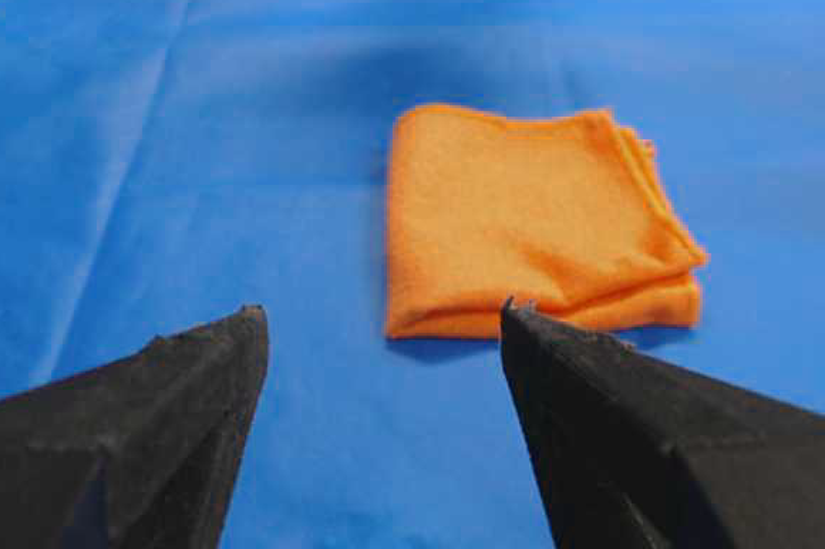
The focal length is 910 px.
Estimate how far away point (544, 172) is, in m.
0.49
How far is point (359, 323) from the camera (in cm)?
44.1
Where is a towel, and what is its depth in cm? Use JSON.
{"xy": [534, 222], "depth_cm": 45.7}
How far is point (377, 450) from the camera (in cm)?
38.8
